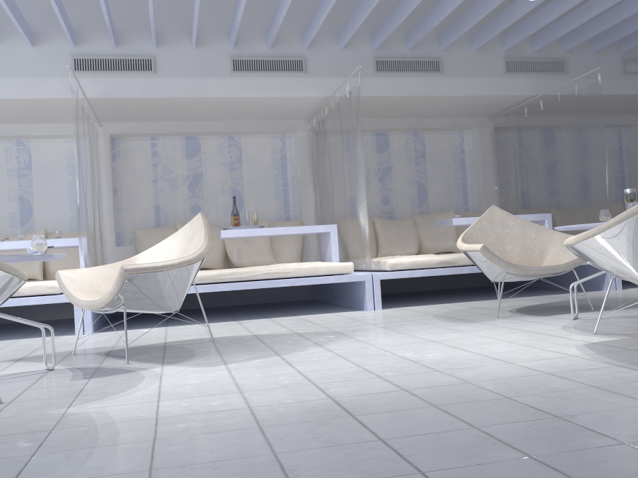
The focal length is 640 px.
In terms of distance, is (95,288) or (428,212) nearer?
(95,288)

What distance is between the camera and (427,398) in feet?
6.32

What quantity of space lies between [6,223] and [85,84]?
6.24 ft

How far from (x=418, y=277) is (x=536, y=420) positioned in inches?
227

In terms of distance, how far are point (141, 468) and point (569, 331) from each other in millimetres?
2439

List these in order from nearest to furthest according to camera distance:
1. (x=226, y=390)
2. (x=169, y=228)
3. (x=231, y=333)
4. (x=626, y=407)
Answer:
(x=626, y=407) < (x=226, y=390) < (x=231, y=333) < (x=169, y=228)

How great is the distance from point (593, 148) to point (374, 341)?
142 inches

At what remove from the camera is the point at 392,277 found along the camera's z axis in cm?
513

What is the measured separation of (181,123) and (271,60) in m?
1.37

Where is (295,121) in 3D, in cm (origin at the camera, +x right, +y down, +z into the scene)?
(-26, -130, 710)

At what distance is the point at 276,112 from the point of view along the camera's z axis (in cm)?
668

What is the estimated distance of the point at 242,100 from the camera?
20.1 ft

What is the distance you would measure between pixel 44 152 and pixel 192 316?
258cm

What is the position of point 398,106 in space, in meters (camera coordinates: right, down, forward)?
(0.84, -1.40, 6.74)

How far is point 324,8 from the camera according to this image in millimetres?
5263

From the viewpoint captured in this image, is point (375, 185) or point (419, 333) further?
point (375, 185)

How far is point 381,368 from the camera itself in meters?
2.49

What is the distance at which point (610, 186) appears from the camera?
26.8 feet

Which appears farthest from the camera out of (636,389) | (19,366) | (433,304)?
(433,304)

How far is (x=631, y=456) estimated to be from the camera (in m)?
1.30

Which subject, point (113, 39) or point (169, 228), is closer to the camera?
point (113, 39)

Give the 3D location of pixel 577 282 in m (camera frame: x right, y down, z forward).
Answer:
(1.47, 0.25, 3.65)

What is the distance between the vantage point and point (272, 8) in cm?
607
